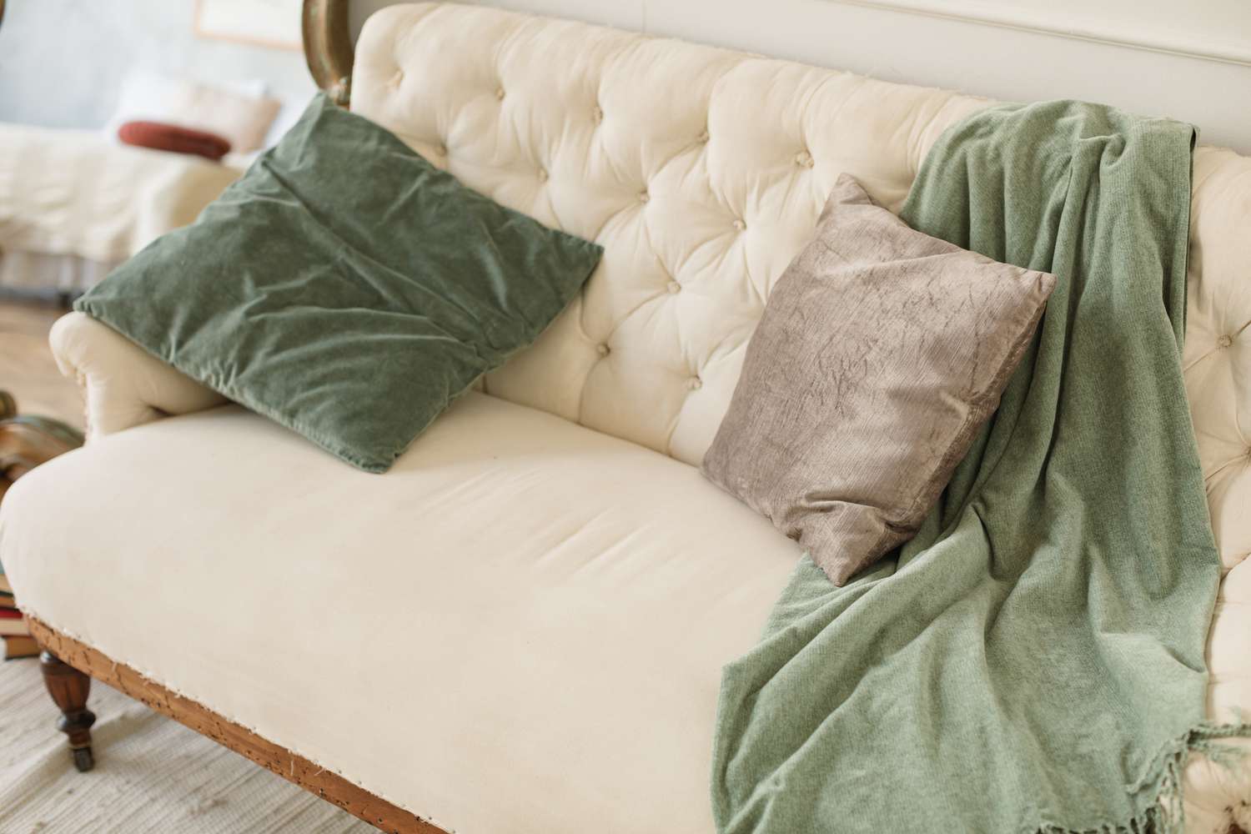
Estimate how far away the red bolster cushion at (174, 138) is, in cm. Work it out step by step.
Opposite edges: (116, 130), (231, 150)
Actual span ≈ 23.2 cm
Span in pixels = √((231 − 116)² + (150 − 130)²) = 117 px
Focal length ≈ 1110 px
Depth = focal length × actual span / span in pixels = 1110 × 23.2 / 117 = 220.1 cm
